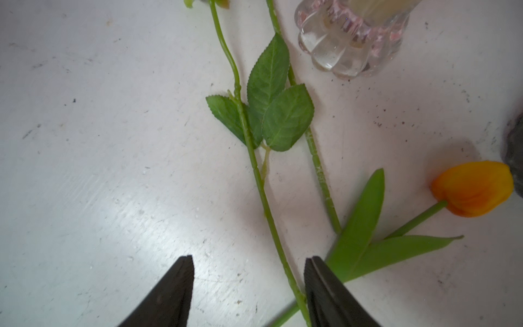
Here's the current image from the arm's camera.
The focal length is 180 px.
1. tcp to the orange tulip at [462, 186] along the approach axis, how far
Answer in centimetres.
5.2 cm.
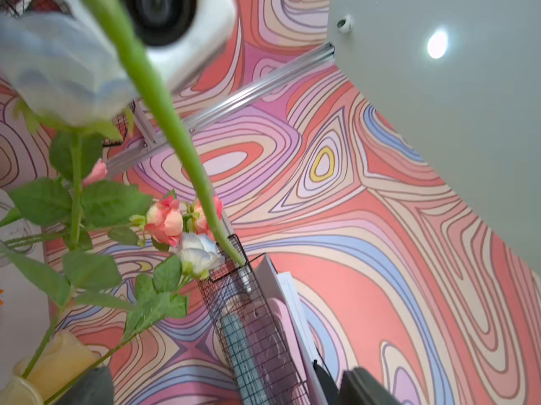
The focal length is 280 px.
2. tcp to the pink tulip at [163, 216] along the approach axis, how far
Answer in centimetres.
30.4 cm.
